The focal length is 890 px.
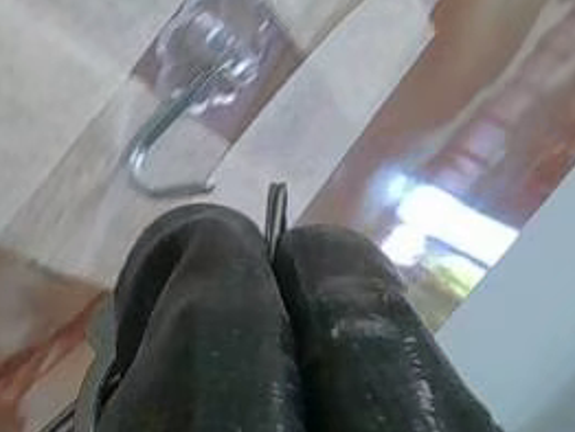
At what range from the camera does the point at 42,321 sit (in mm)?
155

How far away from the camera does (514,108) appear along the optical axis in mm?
250

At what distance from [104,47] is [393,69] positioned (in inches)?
3.16

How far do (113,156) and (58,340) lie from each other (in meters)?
0.041

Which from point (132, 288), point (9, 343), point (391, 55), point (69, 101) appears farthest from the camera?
point (391, 55)

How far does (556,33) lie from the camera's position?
0.786 ft

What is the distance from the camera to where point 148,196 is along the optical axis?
0.511ft

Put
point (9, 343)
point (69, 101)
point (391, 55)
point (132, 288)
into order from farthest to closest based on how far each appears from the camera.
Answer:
point (391, 55) > point (9, 343) > point (69, 101) > point (132, 288)

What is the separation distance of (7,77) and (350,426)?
7.8cm

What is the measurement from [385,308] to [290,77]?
98mm

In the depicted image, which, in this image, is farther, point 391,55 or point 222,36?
point 391,55

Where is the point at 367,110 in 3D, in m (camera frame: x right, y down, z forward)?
(0.017, -0.023, 0.194)

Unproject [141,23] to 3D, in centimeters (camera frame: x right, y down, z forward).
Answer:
(-2.2, -2.9, 13.1)

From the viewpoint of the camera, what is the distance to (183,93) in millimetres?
147

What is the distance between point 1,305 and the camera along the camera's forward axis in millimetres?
144

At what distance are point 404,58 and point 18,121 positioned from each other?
0.311 feet

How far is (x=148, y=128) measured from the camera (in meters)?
0.145

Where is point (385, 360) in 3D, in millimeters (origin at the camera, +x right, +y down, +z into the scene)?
(7, 11, 67)

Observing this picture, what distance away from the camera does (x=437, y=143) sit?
228 millimetres

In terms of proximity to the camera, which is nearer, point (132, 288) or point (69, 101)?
point (132, 288)

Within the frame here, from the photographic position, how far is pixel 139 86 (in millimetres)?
138

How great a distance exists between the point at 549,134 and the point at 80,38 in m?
0.190
